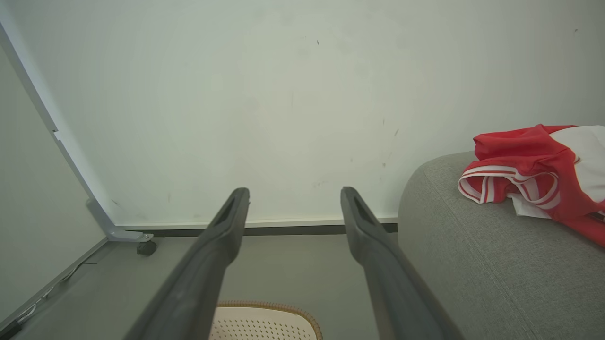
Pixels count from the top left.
1. What's the distance from my viewpoint to the surface at (136, 114)? No need to be exact. Spell it out.
Seventy centimetres
2. Distance of the surface at (149, 244) from the lens? No need to be exact. Spell it out.
Eighty-five centimetres
3. Tell me the distance from the viewpoint to the surface at (284, 183). No need to be exact. Spell it out.
Seventy-four centimetres
4. For my depth test, please say which of the surface at (99, 259) and the surface at (219, 255) is the farther object.
The surface at (99, 259)
5. i need the depth for the surface at (410, 64)
No need to be exact. Spell it out.
Fifty-three centimetres
6. Let me know the depth of the surface at (385, 98). No need to be exact. Spell it out.
Fifty-seven centimetres
7. What's the as-the-crow-flies distance from the surface at (136, 114) to the surface at (385, 98)? No need to be exact. Spell it out.
Seventy-four centimetres
